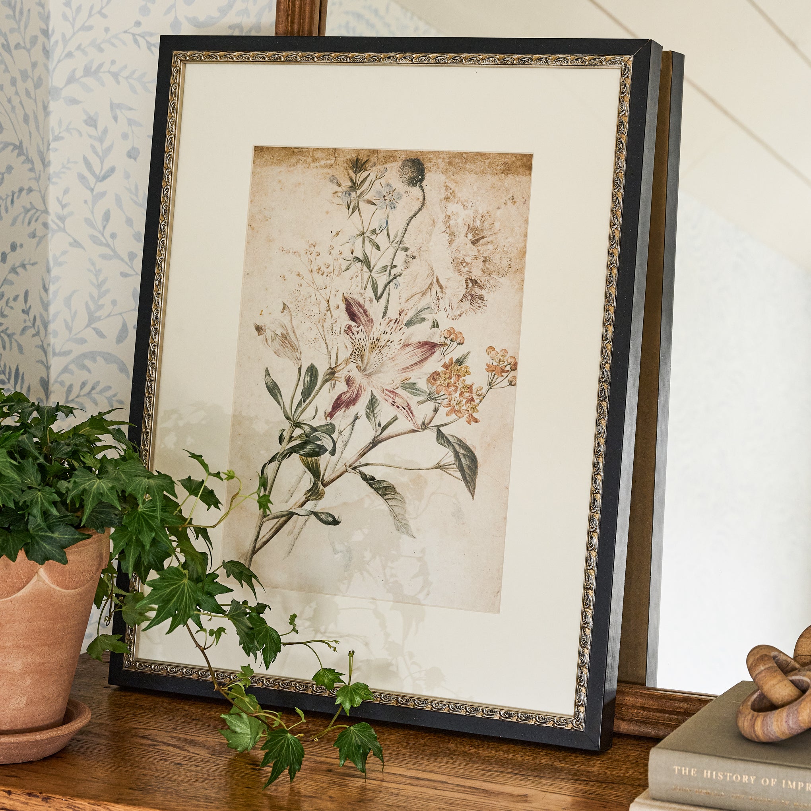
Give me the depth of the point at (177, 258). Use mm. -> 1159 mm
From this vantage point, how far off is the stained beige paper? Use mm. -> 1112 mm
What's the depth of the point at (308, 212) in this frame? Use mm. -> 1136 mm
